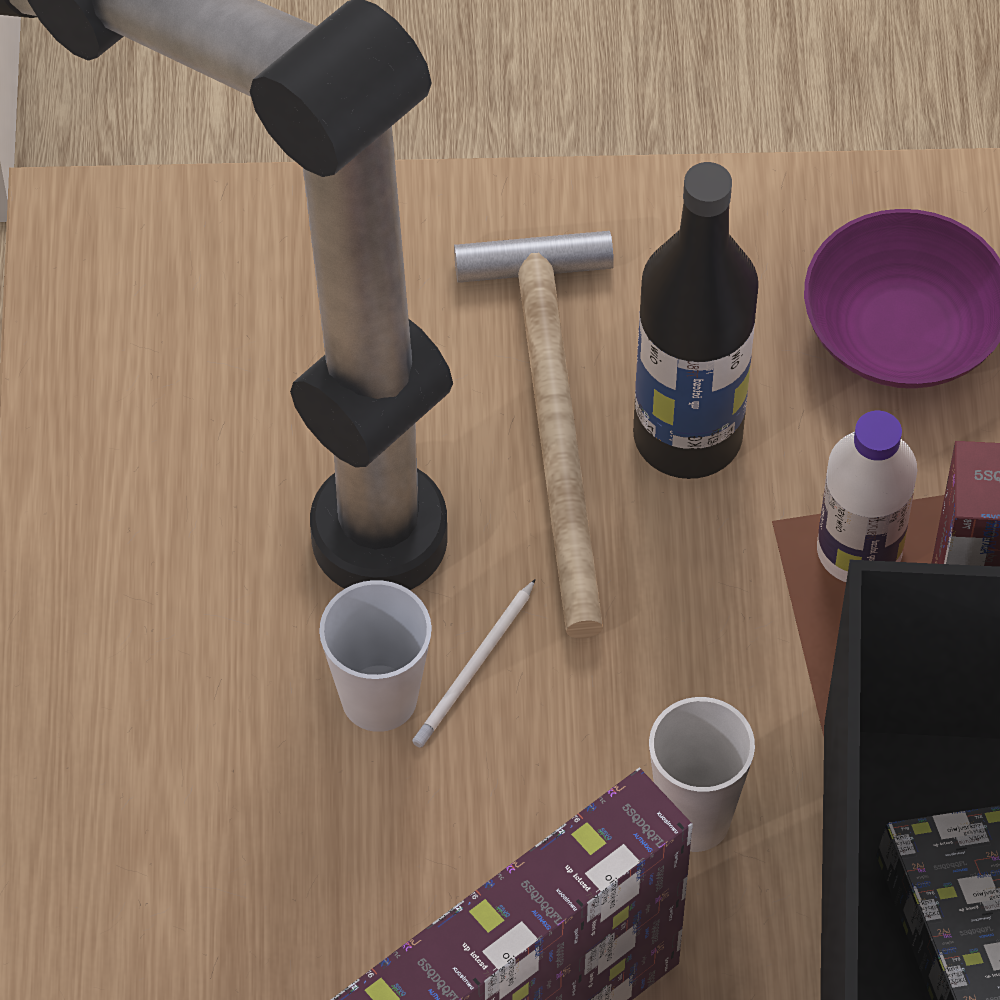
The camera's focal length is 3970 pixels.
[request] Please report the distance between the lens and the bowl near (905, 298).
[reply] ~2.8 m.
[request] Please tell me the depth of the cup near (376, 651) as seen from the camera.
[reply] ~2.6 m.
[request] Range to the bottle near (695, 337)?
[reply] ~2.6 m.
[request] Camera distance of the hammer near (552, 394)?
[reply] ~2.7 m.
